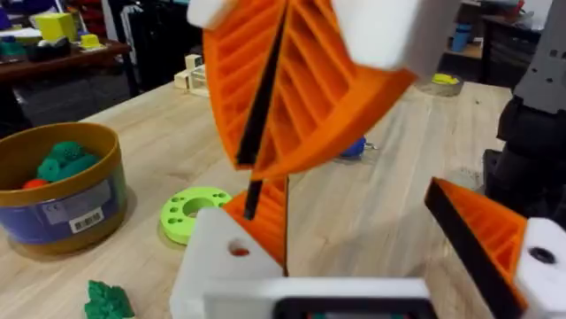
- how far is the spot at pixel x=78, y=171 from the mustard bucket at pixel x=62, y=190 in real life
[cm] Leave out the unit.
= 6.2
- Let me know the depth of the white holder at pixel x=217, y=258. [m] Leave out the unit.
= 0.102
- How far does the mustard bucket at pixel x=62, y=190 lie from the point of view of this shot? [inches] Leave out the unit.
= 11.9
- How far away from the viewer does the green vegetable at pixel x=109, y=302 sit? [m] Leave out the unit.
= 0.278
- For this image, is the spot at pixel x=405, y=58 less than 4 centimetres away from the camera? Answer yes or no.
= no
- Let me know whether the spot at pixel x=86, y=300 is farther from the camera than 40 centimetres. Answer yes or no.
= no
